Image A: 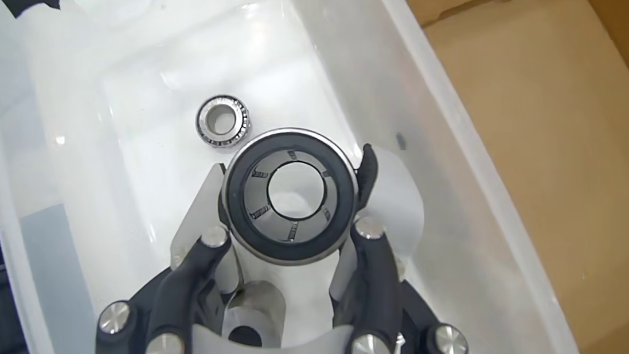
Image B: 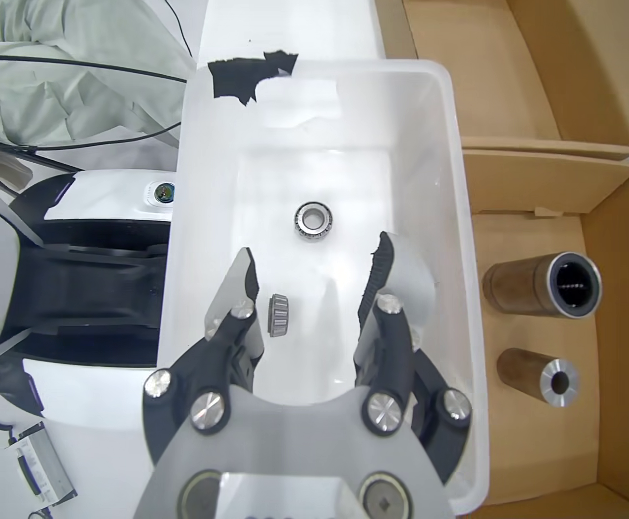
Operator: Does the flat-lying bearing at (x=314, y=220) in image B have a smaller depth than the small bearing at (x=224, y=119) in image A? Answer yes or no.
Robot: no
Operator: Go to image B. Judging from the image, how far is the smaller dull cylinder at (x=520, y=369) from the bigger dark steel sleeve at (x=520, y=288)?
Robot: 71 millimetres
